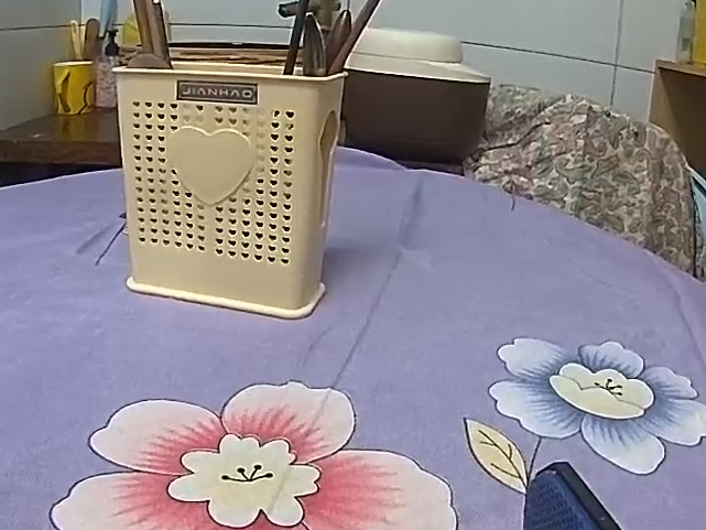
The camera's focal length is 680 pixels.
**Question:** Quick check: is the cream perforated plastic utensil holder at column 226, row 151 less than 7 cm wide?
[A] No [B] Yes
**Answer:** A

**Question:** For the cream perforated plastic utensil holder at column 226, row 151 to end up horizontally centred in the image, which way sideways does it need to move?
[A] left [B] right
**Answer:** B

